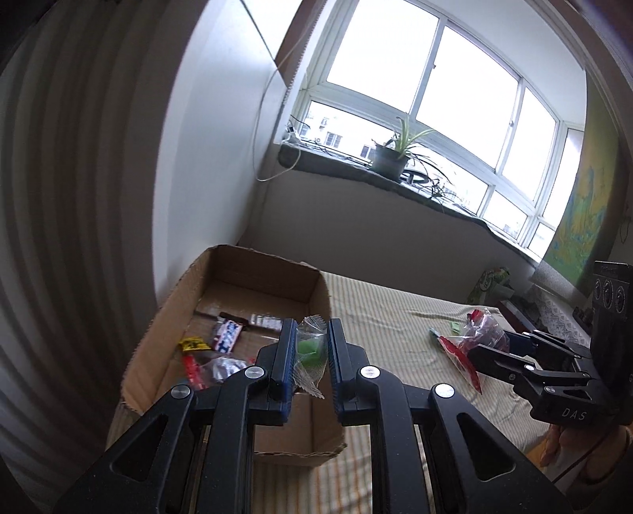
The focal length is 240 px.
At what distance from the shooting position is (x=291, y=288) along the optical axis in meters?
0.361

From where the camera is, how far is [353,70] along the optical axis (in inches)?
46.95

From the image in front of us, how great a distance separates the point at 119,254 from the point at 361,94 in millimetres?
1594

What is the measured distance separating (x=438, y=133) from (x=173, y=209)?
5.784 ft

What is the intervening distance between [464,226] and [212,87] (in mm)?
1021

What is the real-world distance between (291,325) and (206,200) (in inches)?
11.95

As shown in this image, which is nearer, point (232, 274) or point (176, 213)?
point (176, 213)

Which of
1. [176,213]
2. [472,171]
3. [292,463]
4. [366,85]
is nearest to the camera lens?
[292,463]

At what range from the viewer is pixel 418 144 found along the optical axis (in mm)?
1419

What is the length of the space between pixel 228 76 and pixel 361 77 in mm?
1452

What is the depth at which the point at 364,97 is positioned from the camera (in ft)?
4.169

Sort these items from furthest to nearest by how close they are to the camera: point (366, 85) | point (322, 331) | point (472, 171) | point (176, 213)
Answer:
point (472, 171) → point (366, 85) → point (176, 213) → point (322, 331)

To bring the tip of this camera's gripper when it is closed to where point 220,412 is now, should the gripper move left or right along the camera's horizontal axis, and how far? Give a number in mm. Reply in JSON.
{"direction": "left", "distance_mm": 27}

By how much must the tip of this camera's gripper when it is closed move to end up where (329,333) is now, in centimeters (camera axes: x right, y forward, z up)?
(0.8, -2.4, 0.3)

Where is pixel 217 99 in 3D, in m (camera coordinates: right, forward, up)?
(-0.115, 0.232, 0.199)

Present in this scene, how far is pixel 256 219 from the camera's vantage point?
86.3 centimetres

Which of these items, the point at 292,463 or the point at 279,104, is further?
the point at 279,104

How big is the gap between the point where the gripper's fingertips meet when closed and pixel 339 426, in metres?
0.097

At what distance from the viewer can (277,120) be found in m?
0.700

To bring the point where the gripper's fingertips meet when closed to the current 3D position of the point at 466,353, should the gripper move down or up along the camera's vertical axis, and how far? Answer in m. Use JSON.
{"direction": "down", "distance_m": 0.029}

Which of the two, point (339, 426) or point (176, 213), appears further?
point (176, 213)

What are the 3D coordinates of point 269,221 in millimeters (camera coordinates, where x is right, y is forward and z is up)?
(-155, 865, 153)

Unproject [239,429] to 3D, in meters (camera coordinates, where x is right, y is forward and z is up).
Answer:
(-0.020, 0.052, -0.045)

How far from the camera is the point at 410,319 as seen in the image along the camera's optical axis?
0.430 meters

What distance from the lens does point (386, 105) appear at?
1294 millimetres

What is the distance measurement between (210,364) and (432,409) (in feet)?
0.626

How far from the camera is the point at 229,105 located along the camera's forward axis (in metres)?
0.279
